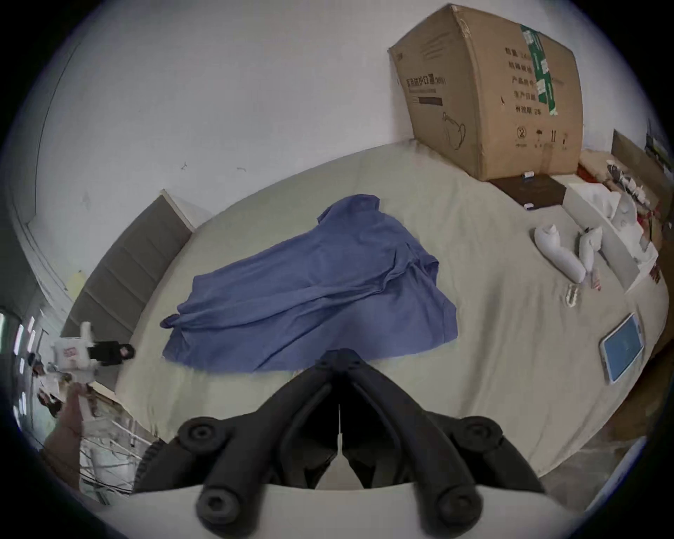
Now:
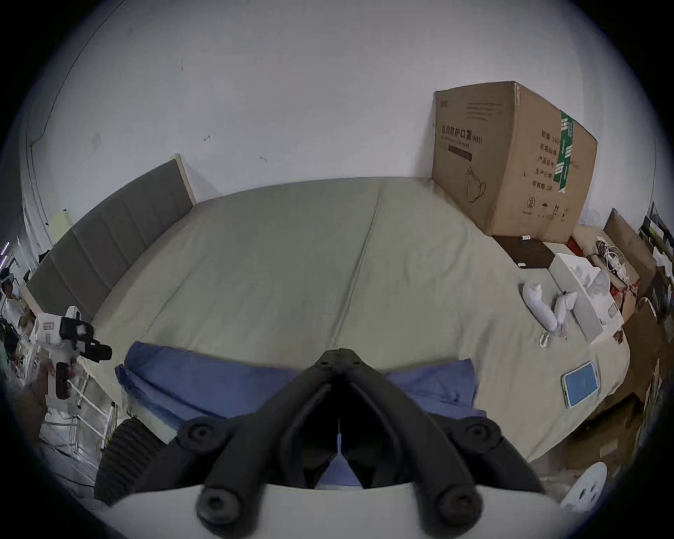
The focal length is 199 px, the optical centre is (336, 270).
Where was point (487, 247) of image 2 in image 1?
[483, 195]
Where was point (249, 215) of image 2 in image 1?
[238, 227]
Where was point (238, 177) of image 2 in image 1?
[225, 193]
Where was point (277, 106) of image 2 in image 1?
[238, 115]
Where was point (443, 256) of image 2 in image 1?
[431, 216]
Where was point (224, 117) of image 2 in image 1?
[193, 143]
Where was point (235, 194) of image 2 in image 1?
[226, 210]
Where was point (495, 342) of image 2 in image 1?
[506, 311]
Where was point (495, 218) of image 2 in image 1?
[485, 159]
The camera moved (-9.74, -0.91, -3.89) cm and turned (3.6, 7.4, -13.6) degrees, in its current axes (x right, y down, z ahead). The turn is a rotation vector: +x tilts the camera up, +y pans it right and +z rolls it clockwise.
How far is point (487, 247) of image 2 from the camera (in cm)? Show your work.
Same point in image 1: (483, 195)
Lens distortion: too large to triangulate
Depth by eye: about 46.6 cm
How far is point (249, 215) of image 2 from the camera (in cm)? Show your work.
Same point in image 1: (238, 227)
Lens distortion: too large to triangulate
Depth by eye: about 72.9 cm
